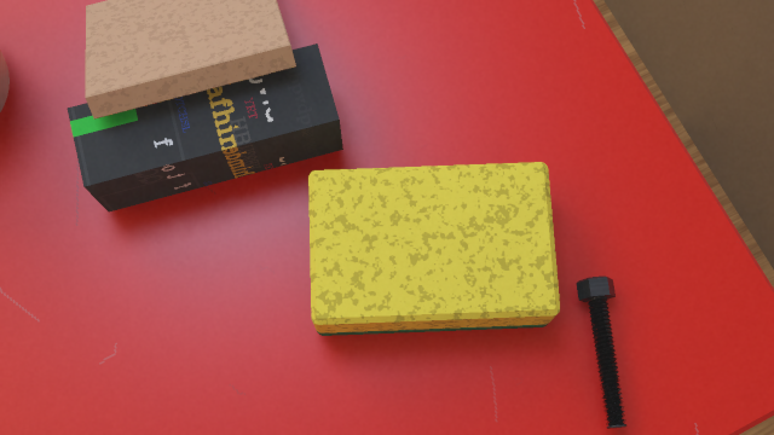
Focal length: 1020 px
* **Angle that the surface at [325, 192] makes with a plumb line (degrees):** 90
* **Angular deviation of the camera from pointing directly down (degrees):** 15
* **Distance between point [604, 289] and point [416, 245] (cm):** 7
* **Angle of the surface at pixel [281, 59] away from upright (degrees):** 35
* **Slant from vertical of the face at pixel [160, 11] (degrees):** 55
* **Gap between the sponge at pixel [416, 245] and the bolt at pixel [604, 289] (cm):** 1
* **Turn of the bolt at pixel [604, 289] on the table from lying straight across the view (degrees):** 85
